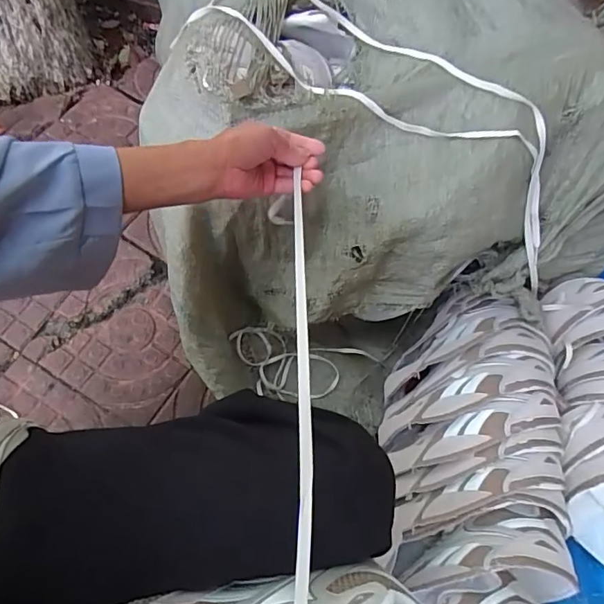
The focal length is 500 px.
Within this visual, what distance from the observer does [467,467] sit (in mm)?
598

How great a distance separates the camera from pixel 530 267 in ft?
2.11

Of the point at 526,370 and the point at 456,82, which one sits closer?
the point at 456,82

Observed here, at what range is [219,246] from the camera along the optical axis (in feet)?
2.11

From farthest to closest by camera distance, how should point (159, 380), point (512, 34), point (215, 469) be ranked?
point (159, 380), point (512, 34), point (215, 469)

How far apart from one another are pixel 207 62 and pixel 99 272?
0.959 feet

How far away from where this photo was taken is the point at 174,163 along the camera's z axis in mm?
399

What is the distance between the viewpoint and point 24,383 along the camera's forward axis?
2.502ft

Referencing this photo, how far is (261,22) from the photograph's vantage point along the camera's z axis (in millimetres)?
628

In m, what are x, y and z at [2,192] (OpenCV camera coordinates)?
(-0.208, -0.075, 0.335)

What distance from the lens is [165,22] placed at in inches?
35.62

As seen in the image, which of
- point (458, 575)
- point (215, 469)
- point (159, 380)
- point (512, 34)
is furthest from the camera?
point (159, 380)

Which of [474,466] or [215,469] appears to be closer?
[215,469]

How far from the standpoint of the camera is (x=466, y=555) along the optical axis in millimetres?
559

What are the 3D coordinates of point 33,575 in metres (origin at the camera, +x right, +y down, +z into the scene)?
(-0.186, 0.189, 0.329)

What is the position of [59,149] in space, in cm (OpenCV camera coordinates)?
(-17.8, -11.1, 35.7)

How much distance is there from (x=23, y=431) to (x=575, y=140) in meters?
0.65

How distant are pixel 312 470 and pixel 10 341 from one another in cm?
68.5

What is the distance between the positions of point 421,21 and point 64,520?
25.89 inches

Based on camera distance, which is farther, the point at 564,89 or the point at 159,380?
the point at 159,380

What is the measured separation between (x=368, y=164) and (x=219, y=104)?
18.9cm

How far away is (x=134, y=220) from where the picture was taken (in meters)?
0.86

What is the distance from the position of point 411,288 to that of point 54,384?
568 mm
